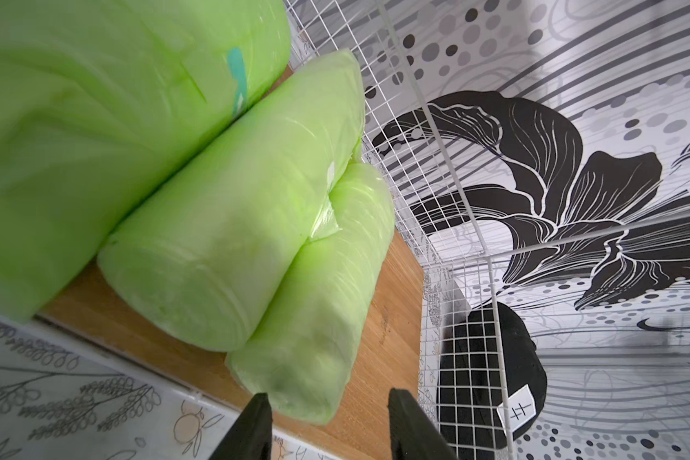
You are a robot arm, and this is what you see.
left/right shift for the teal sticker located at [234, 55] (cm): 3.2 to the left
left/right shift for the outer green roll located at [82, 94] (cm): 5.0 to the left
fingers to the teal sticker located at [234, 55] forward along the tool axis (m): 0.048
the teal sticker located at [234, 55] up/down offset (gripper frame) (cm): 10.0 up
